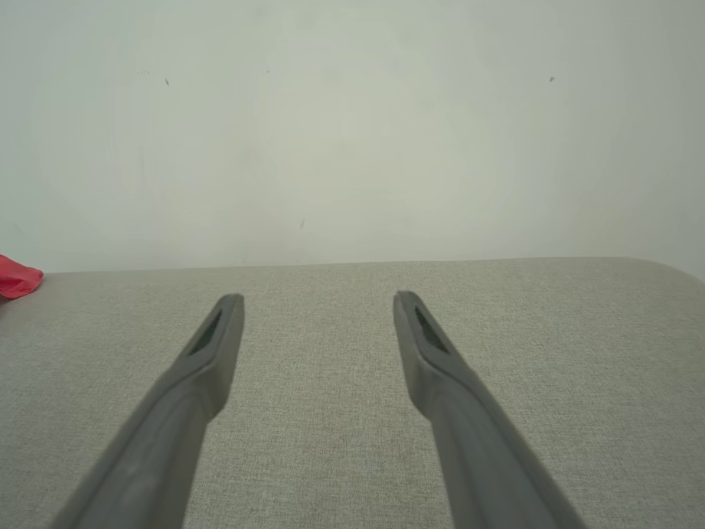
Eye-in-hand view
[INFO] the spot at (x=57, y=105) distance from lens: 23 inches
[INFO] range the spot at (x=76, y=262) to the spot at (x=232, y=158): 16 inches
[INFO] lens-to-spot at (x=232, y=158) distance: 24 inches
